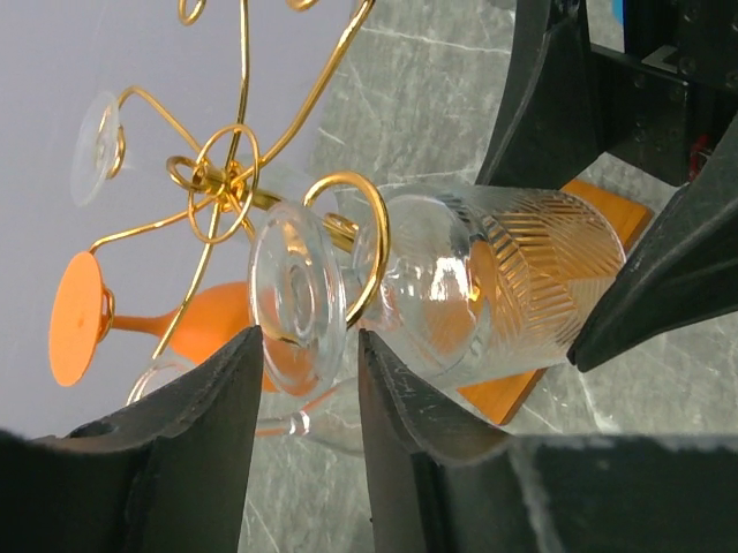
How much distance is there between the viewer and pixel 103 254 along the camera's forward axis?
52.3 centimetres

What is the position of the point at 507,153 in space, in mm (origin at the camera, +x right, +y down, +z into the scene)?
(55, -49, 203)

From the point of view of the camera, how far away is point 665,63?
181 mm

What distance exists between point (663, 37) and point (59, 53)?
1.640ft

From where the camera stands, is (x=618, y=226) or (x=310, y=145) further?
(x=310, y=145)

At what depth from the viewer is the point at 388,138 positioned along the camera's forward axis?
1.979 feet

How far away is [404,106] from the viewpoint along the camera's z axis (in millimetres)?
595

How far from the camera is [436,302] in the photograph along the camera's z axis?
148 millimetres

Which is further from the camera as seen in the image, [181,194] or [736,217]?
[181,194]

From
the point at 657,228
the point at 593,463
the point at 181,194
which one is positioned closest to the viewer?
the point at 593,463

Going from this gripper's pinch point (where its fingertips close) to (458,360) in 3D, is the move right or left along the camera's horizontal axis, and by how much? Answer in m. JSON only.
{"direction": "right", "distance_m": 0.045}

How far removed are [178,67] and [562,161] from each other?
471 mm

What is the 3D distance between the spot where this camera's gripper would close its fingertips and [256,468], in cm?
56.9

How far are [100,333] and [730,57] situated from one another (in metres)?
0.279

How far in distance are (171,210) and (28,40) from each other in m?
0.212

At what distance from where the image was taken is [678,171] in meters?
0.199

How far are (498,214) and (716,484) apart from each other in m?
0.129

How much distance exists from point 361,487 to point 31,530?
54.3 cm

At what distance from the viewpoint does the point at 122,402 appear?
0.575 m

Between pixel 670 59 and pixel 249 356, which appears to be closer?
pixel 249 356

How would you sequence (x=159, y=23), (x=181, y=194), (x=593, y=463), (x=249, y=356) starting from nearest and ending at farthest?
(x=593, y=463), (x=249, y=356), (x=159, y=23), (x=181, y=194)

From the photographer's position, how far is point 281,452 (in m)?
0.624

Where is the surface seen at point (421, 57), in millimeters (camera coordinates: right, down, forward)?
(61, -258, 591)

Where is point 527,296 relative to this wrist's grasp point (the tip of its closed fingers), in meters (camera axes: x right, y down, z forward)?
(0.065, -0.012, 0.004)

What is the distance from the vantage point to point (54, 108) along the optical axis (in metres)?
0.461

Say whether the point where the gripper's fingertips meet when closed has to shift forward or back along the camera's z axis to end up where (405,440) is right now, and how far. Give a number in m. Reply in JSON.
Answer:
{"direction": "back", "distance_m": 0.078}

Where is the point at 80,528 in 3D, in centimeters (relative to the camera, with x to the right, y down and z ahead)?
(-2.6, 2.3, 4.3)
